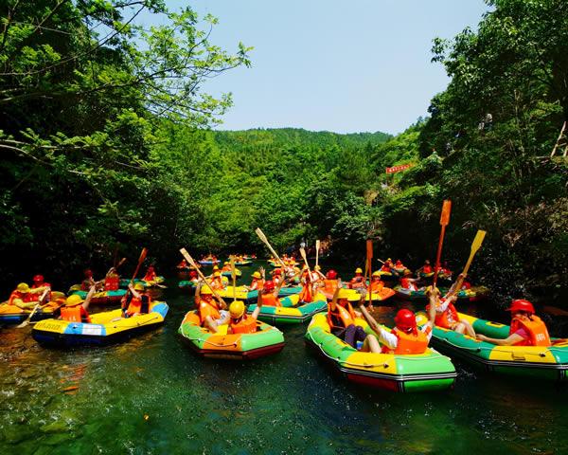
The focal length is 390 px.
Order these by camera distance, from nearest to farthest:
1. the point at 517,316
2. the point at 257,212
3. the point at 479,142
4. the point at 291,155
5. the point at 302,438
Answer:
the point at 302,438 < the point at 517,316 < the point at 479,142 < the point at 257,212 < the point at 291,155

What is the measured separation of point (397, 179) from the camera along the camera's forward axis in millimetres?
32500

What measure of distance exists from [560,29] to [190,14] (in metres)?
9.85

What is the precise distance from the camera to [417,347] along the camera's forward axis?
6.17 metres

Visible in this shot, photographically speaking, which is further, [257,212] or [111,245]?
[257,212]

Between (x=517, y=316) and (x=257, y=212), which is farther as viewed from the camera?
(x=257, y=212)

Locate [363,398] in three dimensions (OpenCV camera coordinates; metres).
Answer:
(1.26, 2.73, 6.16)

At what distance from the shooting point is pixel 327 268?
29281 mm

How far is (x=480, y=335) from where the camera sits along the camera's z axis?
837cm

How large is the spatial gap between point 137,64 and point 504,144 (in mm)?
11687

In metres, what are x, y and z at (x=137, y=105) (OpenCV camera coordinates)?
(-3.09, -2.57, 8.16)

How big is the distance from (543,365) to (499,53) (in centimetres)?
911

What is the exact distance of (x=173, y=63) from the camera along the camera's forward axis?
7.06 m

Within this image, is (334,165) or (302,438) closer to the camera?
(302,438)

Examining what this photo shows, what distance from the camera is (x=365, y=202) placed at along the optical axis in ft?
106

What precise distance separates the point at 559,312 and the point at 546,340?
17.1ft

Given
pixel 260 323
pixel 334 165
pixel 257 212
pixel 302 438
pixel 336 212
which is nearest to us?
pixel 302 438

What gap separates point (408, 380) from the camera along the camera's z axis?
5.85 m

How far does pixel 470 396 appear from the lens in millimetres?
6242

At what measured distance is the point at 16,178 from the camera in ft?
30.1

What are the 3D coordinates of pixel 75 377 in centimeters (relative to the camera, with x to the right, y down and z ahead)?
(-380, 273, 704)

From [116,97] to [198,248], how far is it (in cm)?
2776

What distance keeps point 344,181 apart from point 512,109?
2083 cm
